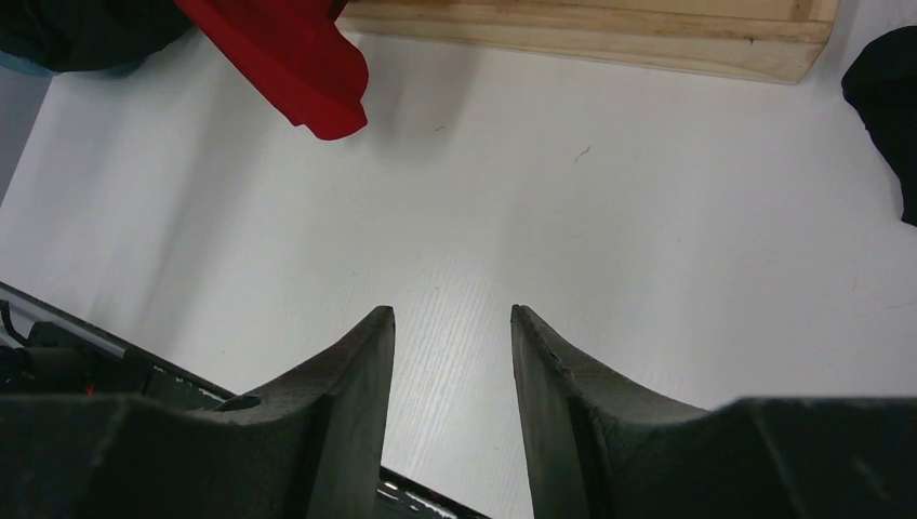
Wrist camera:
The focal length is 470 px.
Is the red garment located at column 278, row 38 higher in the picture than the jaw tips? yes
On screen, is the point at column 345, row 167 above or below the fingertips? above
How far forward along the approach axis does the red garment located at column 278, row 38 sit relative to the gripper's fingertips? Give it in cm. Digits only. 22.7
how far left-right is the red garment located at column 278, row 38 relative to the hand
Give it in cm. left by 11.6
